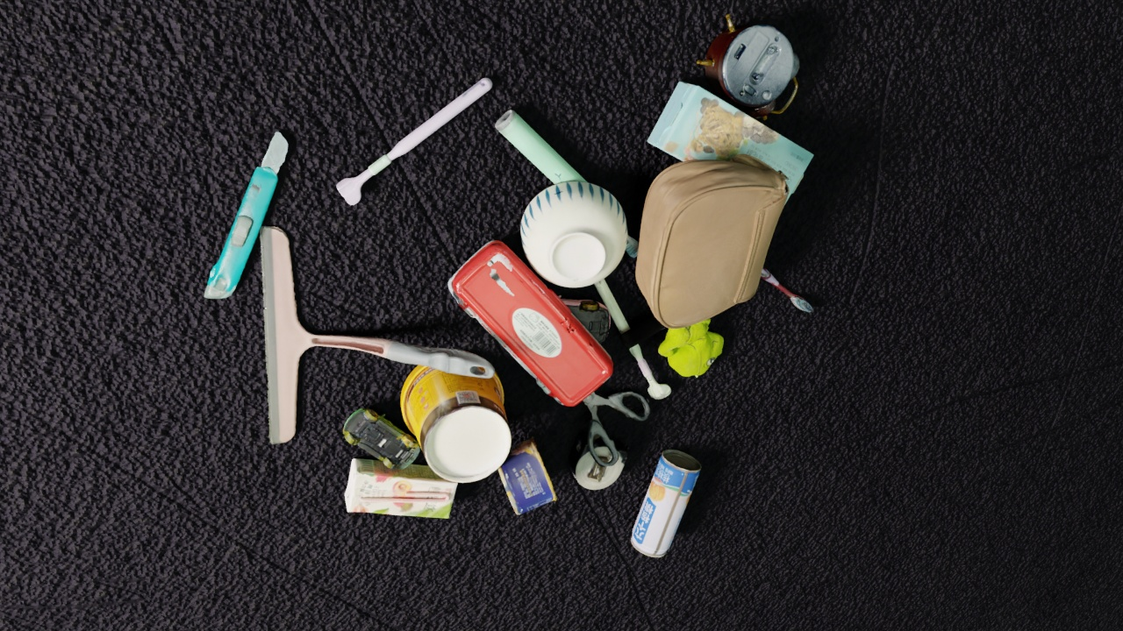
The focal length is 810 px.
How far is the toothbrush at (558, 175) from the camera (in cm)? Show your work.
Edges: (501, 115), (638, 246)
True size parallel to the image plane ≈ 20.5 cm
Apparent size = sqrt((638 - 501)^2 + (246 - 115)^2) = 190 px
Distance = focal length * true size / apparent size = 810 * 20.5 / 190 = 87.4 cm
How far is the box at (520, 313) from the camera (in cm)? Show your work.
Edges: (468, 259), (598, 388)
True size parallel to the image plane ≈ 20.2 cm
Apparent size = sqrt((598 - 468)^2 + (388 - 259)^2) = 183 px
Distance = focal length * true size / apparent size = 810 * 20.2 / 183 = 89.4 cm
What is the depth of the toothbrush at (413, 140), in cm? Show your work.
Edges: (341, 196), (491, 87)
True size parallel to the image plane ≈ 18.7 cm
Apparent size = sqrt((491 - 341)^2 + (196 - 87)^2) = 185 px
Distance = focal length * true size / apparent size = 810 * 18.7 / 185 = 81.9 cm
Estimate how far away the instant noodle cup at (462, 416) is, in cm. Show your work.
Edges: (455, 374), (455, 482)
True size parallel to the image plane ≈ 11.9 cm
Apparent size = 482 - 374 = 108 px
Distance = focal length * true size / apparent size = 810 * 11.9 / 108 = 89.2 cm
